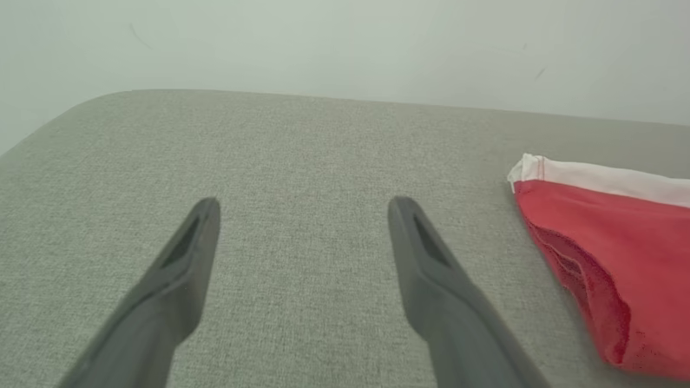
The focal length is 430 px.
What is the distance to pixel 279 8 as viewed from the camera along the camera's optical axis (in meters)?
0.579

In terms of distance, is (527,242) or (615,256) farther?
(527,242)

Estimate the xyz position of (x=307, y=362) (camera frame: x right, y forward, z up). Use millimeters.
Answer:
(-18, 202, -82)

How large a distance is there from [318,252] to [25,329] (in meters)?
0.164

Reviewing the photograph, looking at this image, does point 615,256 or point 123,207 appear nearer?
point 615,256

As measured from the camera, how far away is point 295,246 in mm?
258

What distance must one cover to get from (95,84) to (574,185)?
26.02 inches

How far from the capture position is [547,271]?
257 mm

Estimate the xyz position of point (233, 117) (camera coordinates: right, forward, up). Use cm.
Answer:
(-10.9, 40.7, 7.5)

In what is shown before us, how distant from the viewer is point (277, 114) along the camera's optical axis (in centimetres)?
41.8

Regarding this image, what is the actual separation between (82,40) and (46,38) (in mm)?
59

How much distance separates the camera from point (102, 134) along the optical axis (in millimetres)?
372

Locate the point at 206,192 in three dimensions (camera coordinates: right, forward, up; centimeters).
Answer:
(-10.1, 29.7, 0.1)

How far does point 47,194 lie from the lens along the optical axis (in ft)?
0.957

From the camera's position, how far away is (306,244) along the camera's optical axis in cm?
26.1

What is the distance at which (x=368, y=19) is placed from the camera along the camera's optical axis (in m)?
0.590

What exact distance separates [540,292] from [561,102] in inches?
19.65

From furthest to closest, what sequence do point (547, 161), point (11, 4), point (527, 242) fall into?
1. point (11, 4)
2. point (547, 161)
3. point (527, 242)

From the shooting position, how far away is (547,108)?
0.660 metres

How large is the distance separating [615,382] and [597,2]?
1.799ft

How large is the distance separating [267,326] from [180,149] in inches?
7.69

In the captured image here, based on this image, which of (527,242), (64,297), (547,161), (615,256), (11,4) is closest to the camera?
(64,297)

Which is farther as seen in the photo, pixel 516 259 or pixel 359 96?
pixel 359 96
